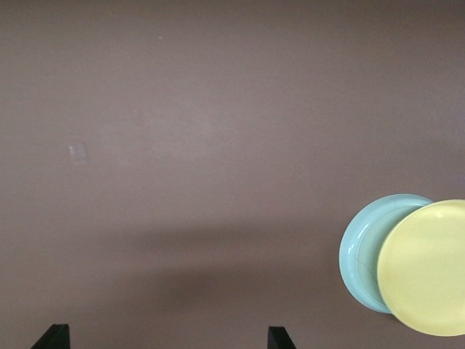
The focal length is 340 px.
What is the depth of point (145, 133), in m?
0.472
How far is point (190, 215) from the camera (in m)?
0.484
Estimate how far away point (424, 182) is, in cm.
47.9
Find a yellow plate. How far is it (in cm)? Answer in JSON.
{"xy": [422, 258], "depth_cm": 40.6}
